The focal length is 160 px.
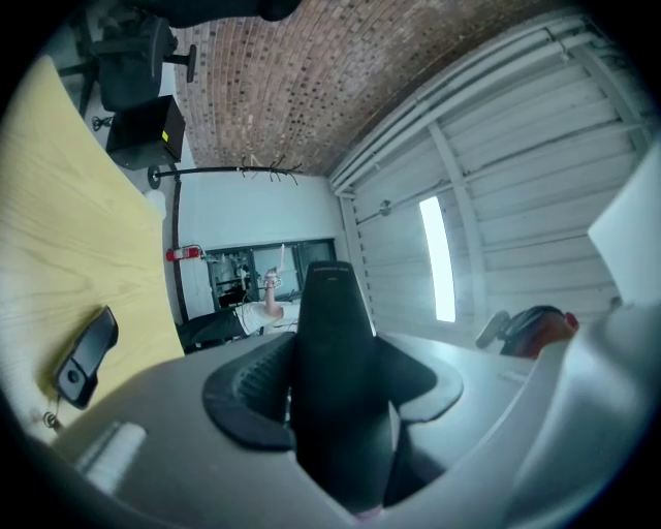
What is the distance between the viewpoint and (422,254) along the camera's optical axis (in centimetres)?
178.3

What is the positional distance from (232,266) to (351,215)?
218.7 centimetres

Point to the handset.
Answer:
(89, 358)

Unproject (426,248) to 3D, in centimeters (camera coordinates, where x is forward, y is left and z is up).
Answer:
(173.7, -113.0, 13.3)

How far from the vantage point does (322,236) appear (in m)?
2.630

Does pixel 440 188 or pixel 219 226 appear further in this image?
pixel 219 226

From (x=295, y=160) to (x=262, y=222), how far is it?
1.067 m

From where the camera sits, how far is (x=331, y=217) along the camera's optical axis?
2.729 metres

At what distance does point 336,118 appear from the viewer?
142.9 centimetres

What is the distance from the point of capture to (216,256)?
2030 millimetres

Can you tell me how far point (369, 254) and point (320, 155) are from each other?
69.85 inches

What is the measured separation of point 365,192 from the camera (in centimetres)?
250.9

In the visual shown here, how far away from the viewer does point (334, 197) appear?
2794mm

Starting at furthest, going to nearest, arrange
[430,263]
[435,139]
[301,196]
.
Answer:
1. [301,196]
2. [430,263]
3. [435,139]

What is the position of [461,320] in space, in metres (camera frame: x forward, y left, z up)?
(1.402, -1.441, -0.694)

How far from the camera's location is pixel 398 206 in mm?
1981

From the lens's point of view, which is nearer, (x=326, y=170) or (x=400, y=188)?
(x=400, y=188)

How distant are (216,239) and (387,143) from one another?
2546 mm
